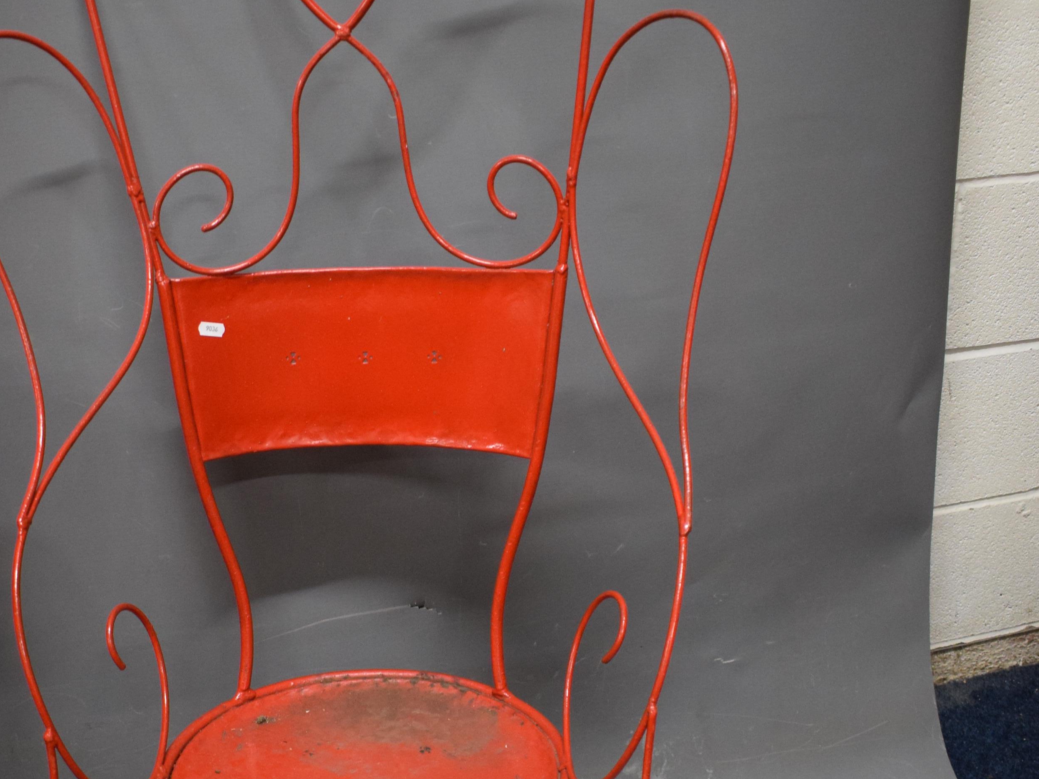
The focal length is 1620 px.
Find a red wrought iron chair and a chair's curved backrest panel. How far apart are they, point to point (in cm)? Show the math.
Red wrought iron chair: pixel (360, 376), depth ≈ 174.1 cm
Chair's curved backrest panel: pixel (364, 358), depth ≈ 173.4 cm
Offset across the image ≈ 2.0 cm
Depth offset = 174.1 - 173.4 = 0.7 cm
Distance = √(offset across the image² + depth offset²) = √(2.0² + 0.7²) = 2.1 cm
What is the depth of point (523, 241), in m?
1.827
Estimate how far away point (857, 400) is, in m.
2.034
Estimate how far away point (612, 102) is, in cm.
181.8
